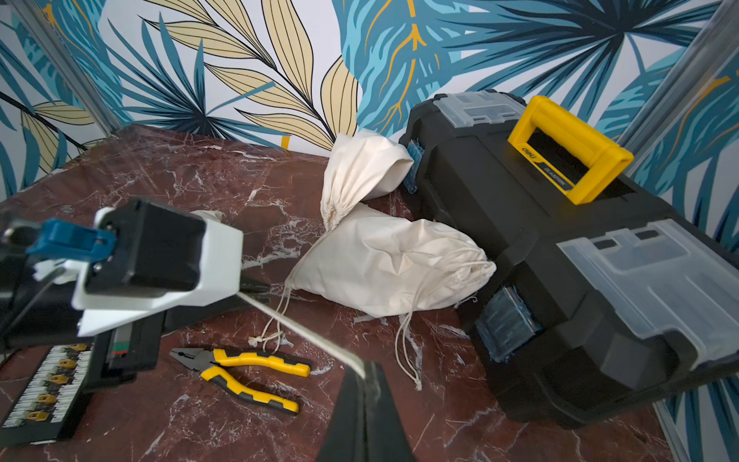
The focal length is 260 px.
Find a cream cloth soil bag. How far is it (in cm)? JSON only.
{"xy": [386, 265], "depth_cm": 33.4}
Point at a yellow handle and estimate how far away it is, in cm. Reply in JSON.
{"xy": [589, 145], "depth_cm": 25.3}
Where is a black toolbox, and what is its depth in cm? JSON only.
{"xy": [575, 366], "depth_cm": 19.6}
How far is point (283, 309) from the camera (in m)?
0.38
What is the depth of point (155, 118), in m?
0.68
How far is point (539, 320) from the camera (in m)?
0.23
